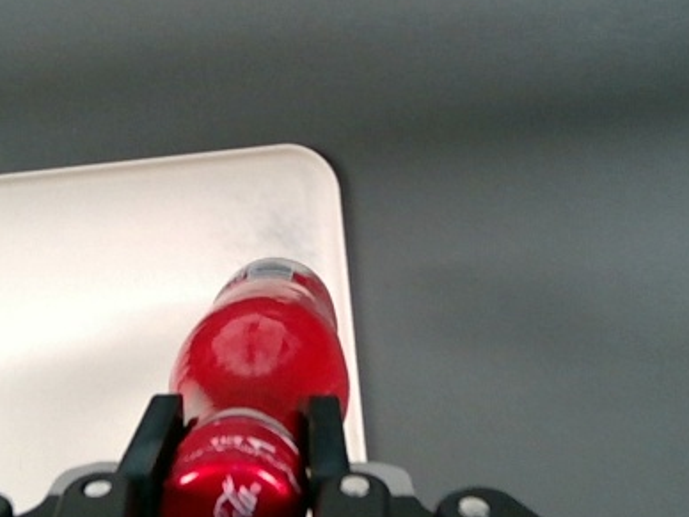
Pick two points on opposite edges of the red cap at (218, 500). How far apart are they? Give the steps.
Real size ~ 2.3 cm
Opposite edges: (165, 494), (304, 511)
Size in pixels = sqrt((304 - 165)**2 + (511 - 494)**2) = 140 px
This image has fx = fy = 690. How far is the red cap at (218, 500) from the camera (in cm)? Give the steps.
Distance from the camera = focal length * real size / size in pixels = 690 * 2.3 / 140 = 11.3 cm
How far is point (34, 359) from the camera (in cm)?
46.5
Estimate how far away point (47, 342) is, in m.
0.465
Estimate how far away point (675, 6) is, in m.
0.444
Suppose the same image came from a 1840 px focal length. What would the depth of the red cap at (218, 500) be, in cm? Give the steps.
Distance from the camera = focal length * real size / size in pixels = 1840 * 2.3 / 140 = 30.2 cm
